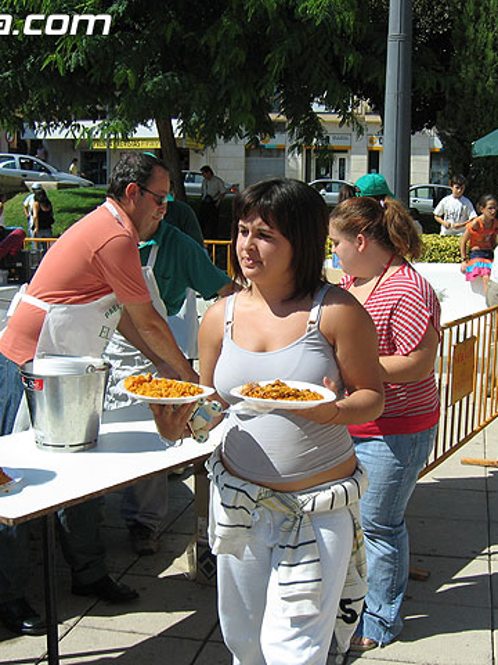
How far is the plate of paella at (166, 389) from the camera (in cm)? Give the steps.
Endpoints: (120, 383), (210, 397)
Actual size ≈ 30.1 cm
Apparent size = √((210 - 120)² + (397 - 383)²) = 91 px
Focal length ≈ 880 px
Distance = focal length · actual size / apparent size = 880 · 30.1 / 91 = 291.1 cm
